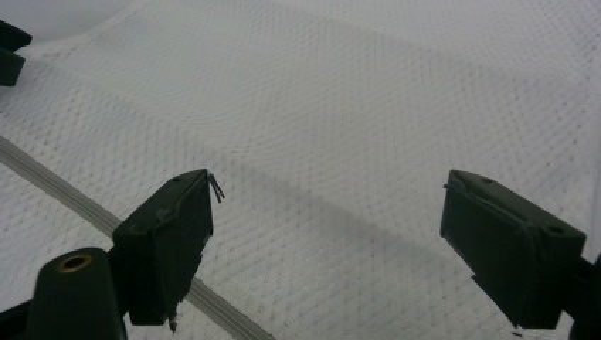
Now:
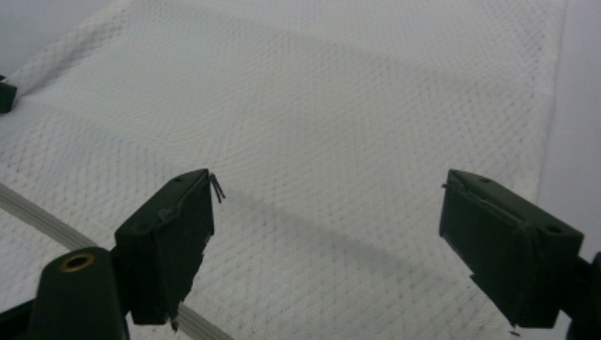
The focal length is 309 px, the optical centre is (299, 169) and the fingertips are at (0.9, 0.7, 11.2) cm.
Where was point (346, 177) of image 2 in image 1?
[384, 170]
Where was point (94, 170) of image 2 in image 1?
[121, 147]
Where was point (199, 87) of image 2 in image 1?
[231, 69]
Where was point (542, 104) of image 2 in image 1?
[598, 105]
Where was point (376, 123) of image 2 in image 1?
[416, 117]
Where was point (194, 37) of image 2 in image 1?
[227, 19]
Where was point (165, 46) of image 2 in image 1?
[196, 26]
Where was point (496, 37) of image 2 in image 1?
[545, 34]
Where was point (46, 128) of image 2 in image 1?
[74, 101]
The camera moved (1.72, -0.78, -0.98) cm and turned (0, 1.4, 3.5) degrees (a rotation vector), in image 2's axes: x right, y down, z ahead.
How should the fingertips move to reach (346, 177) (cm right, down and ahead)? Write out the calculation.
Same point in image 1: (384, 170)
Lens distortion: small
Corrected for the turn = (384, 170) rotated by (0, -1.4, -3.5) degrees = (376, 165)
Parallax in x = 376 − 346 = 30 px
Pixels from centre = 376 − 299 = 77 px
Depth = (focal length × move right − pixels from centre × move ahead) / parallax = (309 × 1.72 − 77 × (-0.98)) / 30 = (531.48 − (-75.46)) / 30 = 606.94 / 30 = 20.2 cm
Right of the camera = (x − centre x) × depth / focal length = (346 − 299) × 20.2 / 309 = 3.1 cm
Down from the camera = (y − centre y) × depth / focal length = (177 − 169) × 20.2 / 309 = 0.5 cm
From the fingertips = (right, down, depth) − fingertips = (3.1, 0.5, 20.2) − (0.9, 0.7, 11.2) = (2.2, -0.2, 9.0) cm
Is that point where the fingertips would close? no
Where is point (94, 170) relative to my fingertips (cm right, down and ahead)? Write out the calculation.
Same point in image 1: (121, 147)
Lens distortion: small
Corrected for the turn = (121, 147) rotated by (0, -1.4, -3.5) degrees = (110, 158)
Parallax in x = 110 − 94 = 16 px
Pixels from centre = 110 − 299 = -189 px
Depth = (focal length × move right − pixels from centre × move ahead) / parallax = (309 × 1.72 − (-189) × (-0.98)) / 16 = (531.48 − 185.22) / 16 = 346.26 / 16 = 21.6 cm
Right of the camera ≈ -14.5 cm
Down from the camera ≈ 0.1 cm
From the fingertips = (right, down, depth) − fingertips = (-14.5, 0.1, 21.6) − (0.9, 0.7, 11.2) = (-15.4, -0.6, 10.4) cm
Is that point where the fingertips would close? no
